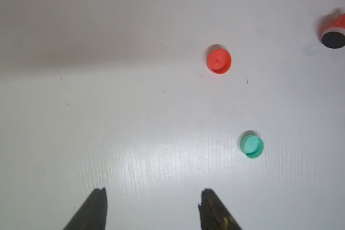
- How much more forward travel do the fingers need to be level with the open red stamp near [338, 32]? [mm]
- 156 millimetres
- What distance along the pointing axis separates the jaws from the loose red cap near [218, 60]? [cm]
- 14.5 centimetres
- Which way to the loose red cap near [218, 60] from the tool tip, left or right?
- Right
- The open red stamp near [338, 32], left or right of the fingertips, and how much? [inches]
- Right 8.1 inches
